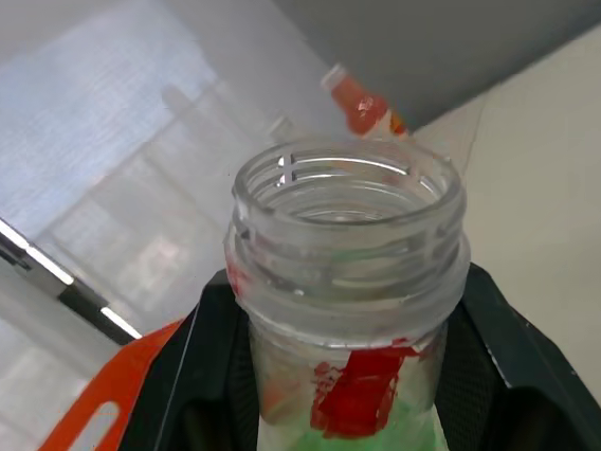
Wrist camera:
1. Looking at this photo, what's the depth of point (356, 386), in centimeters? Round it. Say it as you would aloud.
Six centimetres
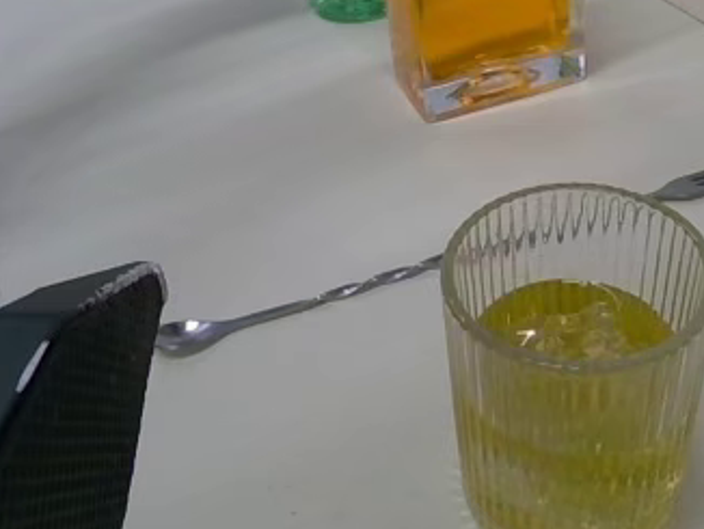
2. Looking at this photo, what's the depth of point (400, 106), in centimeters? Round it. Say it as you would aloud.
Forty-five centimetres
